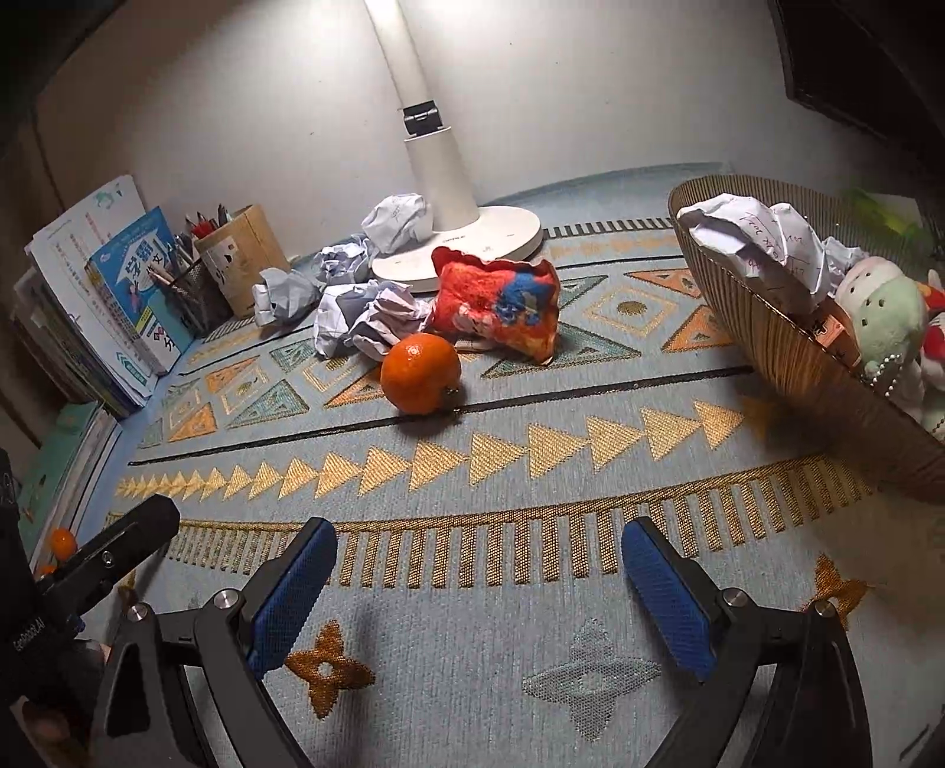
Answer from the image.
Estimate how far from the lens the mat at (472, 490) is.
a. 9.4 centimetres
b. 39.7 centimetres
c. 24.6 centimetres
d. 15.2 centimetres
d. 15.2 centimetres
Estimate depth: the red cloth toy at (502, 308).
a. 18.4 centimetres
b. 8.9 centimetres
a. 18.4 centimetres
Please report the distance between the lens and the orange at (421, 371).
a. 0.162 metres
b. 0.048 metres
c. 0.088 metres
a. 0.162 metres
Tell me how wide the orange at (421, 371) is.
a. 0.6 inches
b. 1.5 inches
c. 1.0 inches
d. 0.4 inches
b. 1.5 inches
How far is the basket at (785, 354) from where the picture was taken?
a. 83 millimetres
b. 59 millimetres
a. 83 millimetres
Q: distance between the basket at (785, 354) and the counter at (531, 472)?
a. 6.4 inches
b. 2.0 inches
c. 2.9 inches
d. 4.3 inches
d. 4.3 inches
